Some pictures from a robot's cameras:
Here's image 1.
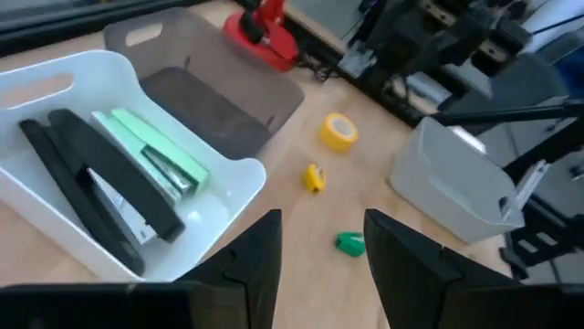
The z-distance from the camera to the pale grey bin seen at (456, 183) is 55.0 centimeters.
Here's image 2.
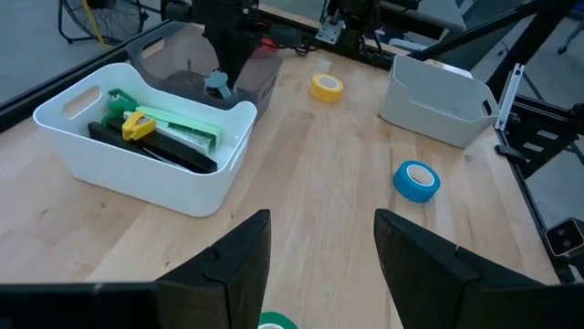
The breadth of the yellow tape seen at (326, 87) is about 6.2 centimeters.
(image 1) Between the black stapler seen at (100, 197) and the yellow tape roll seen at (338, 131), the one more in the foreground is the black stapler.
